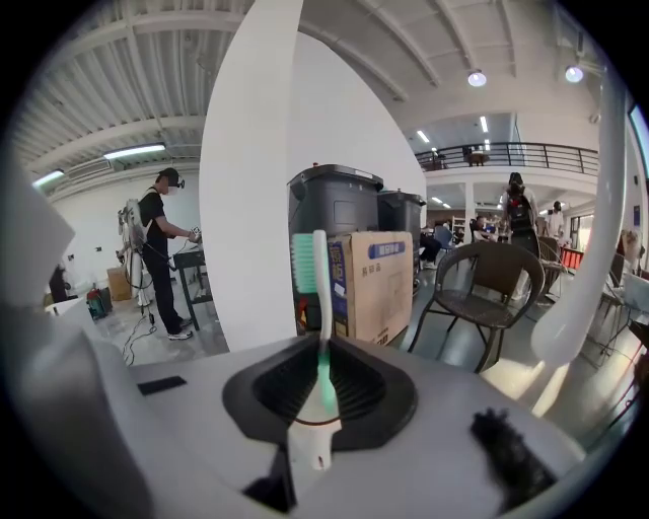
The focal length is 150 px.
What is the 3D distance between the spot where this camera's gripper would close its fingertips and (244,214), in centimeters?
37.8

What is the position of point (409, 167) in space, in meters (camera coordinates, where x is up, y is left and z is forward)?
(1.864, -1.670, 2.604)

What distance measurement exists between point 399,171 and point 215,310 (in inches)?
141.93

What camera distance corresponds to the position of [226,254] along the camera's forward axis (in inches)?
14.12

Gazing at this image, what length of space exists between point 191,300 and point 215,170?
5.219ft

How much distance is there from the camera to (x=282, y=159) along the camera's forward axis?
39.7cm

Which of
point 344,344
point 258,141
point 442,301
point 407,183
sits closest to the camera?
point 344,344

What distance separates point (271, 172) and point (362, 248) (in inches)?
17.66

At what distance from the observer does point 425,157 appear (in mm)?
4515

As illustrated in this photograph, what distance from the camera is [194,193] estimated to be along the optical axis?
2.66m

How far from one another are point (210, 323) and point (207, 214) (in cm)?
174.6

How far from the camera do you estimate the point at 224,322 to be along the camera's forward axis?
0.38 meters

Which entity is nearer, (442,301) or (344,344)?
(344,344)

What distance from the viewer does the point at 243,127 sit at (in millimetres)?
309

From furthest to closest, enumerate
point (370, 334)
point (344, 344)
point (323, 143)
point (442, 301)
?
point (323, 143)
point (370, 334)
point (442, 301)
point (344, 344)

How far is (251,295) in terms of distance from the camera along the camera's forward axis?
41.7cm

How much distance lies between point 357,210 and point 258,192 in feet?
1.96

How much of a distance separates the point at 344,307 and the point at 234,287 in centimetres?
47.3

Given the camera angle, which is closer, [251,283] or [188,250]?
[251,283]

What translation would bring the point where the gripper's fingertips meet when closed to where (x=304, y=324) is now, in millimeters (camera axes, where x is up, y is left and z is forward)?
(-339, 125, 765)

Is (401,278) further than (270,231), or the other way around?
(401,278)

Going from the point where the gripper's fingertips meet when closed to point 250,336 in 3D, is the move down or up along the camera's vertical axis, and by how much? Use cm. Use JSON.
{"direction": "down", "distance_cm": 19.1}

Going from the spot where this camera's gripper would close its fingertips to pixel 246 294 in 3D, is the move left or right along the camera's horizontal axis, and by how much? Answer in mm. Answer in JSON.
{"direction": "left", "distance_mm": 224}

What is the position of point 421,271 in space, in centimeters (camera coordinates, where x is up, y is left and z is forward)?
(-20.3, -167.0, 244.4)

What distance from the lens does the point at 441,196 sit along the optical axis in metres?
4.93

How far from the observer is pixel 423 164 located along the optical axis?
4786 millimetres

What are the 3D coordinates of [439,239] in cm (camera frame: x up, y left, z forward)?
(38.8, -219.2, 256.4)
